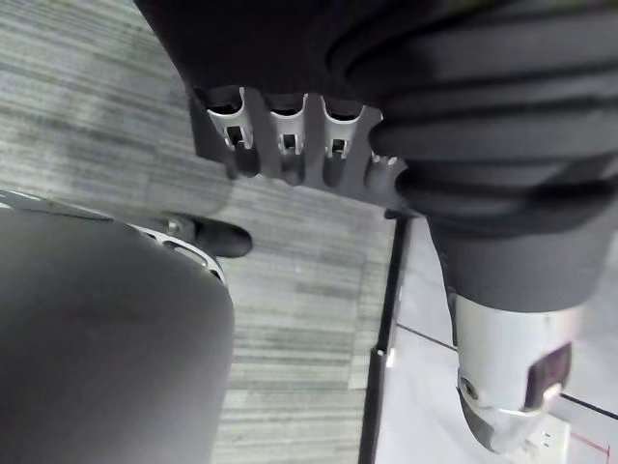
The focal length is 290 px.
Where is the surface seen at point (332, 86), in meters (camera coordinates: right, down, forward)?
(0.004, -0.036, 0.069)

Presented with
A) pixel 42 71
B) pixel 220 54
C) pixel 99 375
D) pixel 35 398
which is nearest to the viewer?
pixel 220 54

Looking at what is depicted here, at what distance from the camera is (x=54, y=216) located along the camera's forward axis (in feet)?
0.44

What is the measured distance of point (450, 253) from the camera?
7.1 cm

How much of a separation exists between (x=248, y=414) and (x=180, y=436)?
591 millimetres

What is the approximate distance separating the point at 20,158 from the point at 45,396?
0.59m

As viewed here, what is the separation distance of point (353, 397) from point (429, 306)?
0.944 feet

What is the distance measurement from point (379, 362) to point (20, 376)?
71.8 cm

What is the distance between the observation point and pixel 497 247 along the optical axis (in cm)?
6.0

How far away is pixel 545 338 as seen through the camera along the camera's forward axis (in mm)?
60

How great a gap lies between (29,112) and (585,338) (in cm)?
90.6

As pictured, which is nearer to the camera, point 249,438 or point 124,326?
point 124,326

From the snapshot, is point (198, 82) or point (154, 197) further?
point (154, 197)

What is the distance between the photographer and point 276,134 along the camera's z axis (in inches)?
5.04

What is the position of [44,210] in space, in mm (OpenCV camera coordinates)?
(-134, -15, 143)

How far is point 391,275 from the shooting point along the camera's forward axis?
734mm

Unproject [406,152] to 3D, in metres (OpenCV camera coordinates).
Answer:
(0.018, -0.018, 0.060)

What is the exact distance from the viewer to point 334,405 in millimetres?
686

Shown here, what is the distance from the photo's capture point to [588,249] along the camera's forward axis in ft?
0.18

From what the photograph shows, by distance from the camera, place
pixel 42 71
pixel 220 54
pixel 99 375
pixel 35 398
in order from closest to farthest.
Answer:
pixel 220 54 → pixel 35 398 → pixel 99 375 → pixel 42 71

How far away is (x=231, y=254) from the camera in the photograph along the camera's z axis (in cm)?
58.4

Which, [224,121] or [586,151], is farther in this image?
[224,121]

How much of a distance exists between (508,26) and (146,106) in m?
0.65
